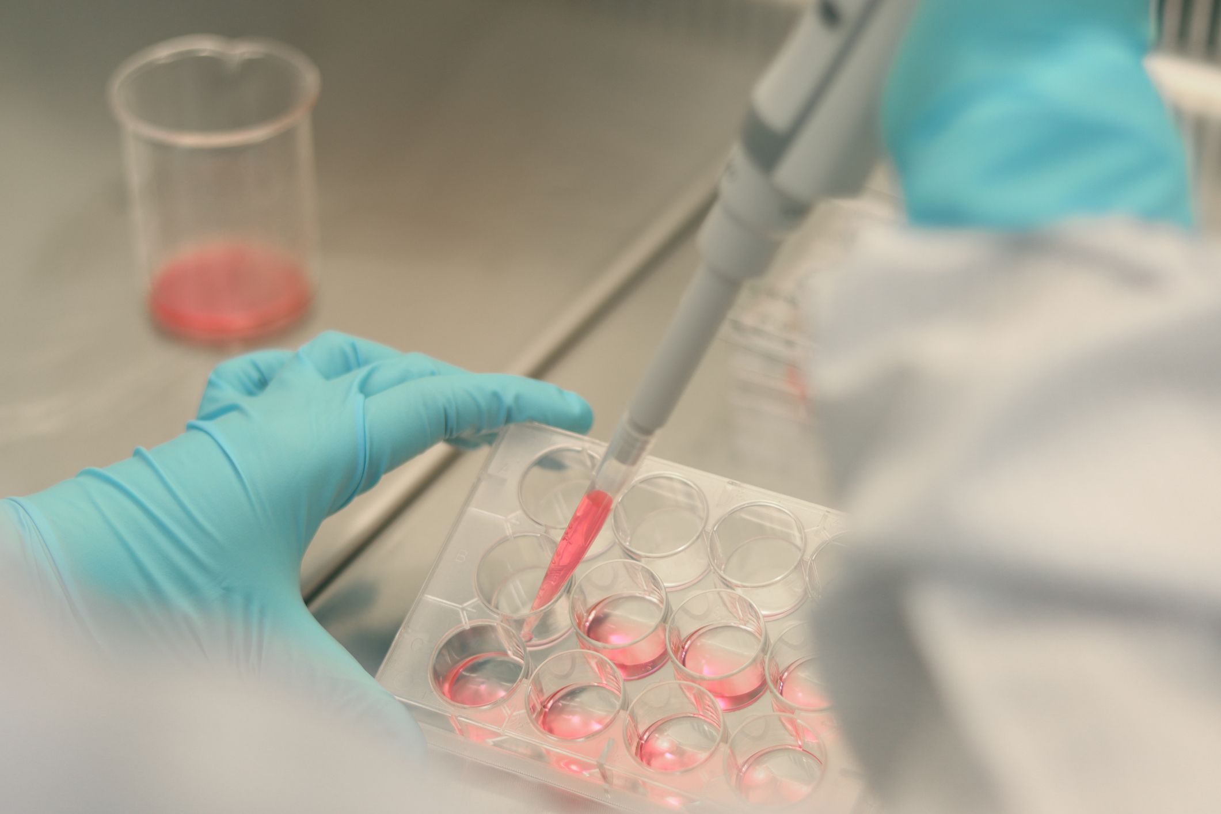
What gripper opening do I need for the glass beaker at [221, 182] (cm)?
Answer:
about 5.7 centimeters
Tell me which is bigger: the pink liquid in beaker at [228, 292] or the glass beaker at [221, 182].
Answer:
the glass beaker
Before I do anything, I need to know how wide the pink liquid in pipette tip at [571, 547] is. (Unit: cm)
Answer:
about 0.7 centimeters
How far is the pink liquid in beaker at [228, 292] from where the picture was taken (cm)?
Answer:
about 52.4 centimeters
What is the distance between the camera and the pink liquid in pipette tip at [571, 547] (cm)?
Answer:
about 41.2 centimeters
Tell me the distance from the camera to the glass beaker at [221, 182]. (Unit: cm)
Answer:
about 51.9 centimeters
What is the length of the pink liquid in pipette tip at [571, 547] at its widest or tallest, whichever is longer (cm)?
Answer:
about 4.0 centimeters
